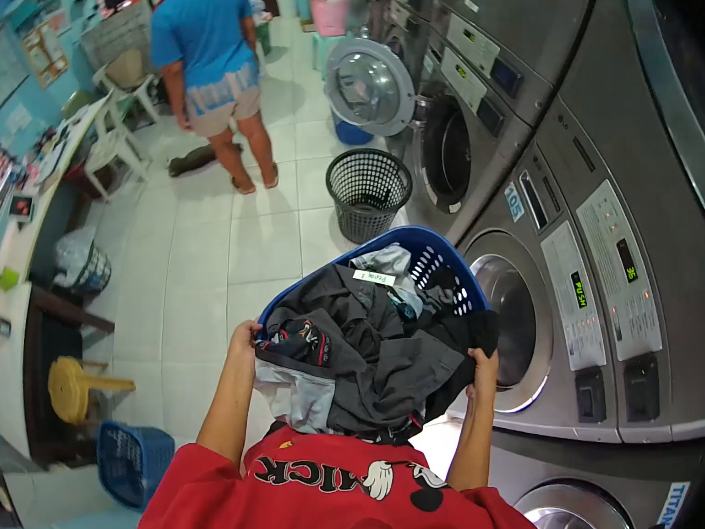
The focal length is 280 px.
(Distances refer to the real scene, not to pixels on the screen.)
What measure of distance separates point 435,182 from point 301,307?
3.131 feet

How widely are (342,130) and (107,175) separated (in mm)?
2016

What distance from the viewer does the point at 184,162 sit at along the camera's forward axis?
1.644m

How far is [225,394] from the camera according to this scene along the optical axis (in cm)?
36.8

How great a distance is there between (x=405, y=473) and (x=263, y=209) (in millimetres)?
1541

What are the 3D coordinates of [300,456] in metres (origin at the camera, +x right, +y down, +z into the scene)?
(-0.056, 0.227, 0.274)

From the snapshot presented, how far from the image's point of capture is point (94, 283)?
4.185 feet

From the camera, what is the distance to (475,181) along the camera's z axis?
0.785 metres

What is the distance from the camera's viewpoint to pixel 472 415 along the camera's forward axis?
0.394 metres

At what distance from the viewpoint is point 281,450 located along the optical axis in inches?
10.94

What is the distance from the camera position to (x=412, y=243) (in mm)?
611

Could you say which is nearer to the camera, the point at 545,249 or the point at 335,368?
the point at 335,368

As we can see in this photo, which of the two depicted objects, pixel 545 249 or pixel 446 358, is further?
pixel 545 249

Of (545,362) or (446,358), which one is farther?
(545,362)

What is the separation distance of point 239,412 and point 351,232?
3.611 ft

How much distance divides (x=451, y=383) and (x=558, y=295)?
11.32 inches

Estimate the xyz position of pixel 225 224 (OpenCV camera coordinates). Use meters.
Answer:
(-0.748, -0.240, 1.540)

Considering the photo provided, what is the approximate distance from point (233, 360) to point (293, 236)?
1.139 m

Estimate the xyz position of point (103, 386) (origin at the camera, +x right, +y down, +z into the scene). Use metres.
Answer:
(-1.486, 0.744, 1.082)

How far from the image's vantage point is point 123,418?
1.020 meters

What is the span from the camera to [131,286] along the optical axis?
1.351 metres
